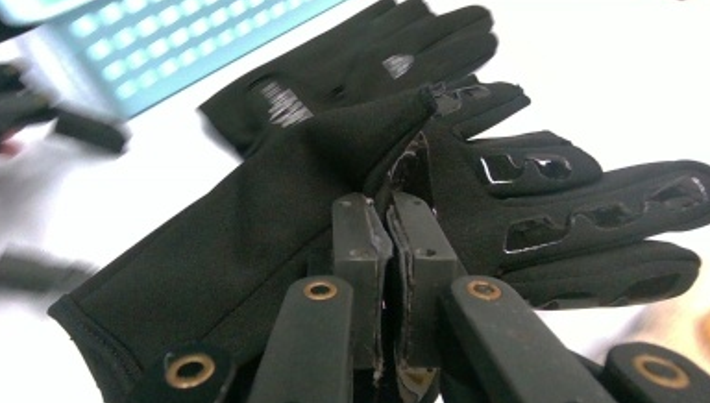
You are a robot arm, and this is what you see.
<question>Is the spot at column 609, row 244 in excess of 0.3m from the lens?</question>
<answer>no</answer>
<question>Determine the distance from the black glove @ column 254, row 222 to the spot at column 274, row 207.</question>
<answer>0.008m</answer>
